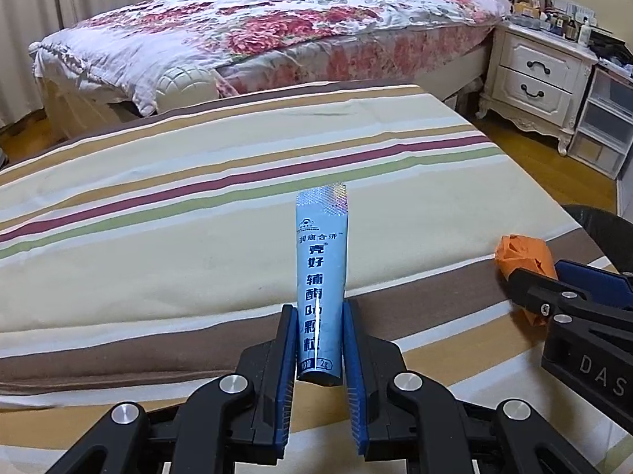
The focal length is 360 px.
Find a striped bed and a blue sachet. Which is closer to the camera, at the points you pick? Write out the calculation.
Striped bed: pixel (112, 256), depth ≈ 20.1 cm
Blue sachet: pixel (319, 285), depth ≈ 12.1 cm
Comparison: 12.1 < 20.1
Closer: blue sachet
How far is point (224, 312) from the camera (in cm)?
17.5
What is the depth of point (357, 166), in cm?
26.3
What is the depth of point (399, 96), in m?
0.356
